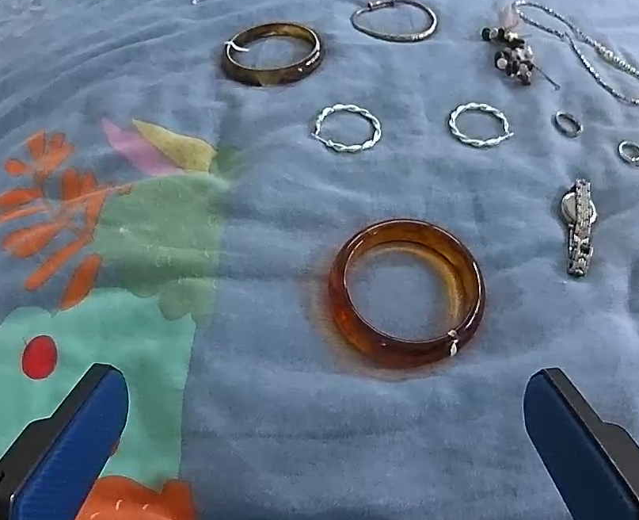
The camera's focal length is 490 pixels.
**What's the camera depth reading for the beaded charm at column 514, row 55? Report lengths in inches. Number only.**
12.8

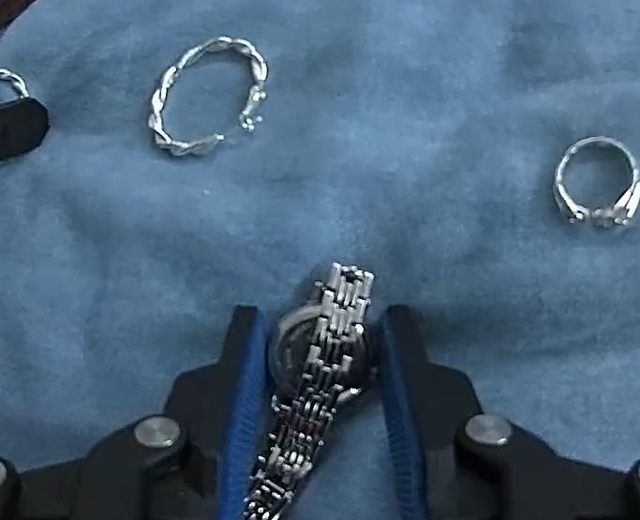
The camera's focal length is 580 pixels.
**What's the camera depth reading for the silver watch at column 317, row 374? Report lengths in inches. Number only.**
4.7

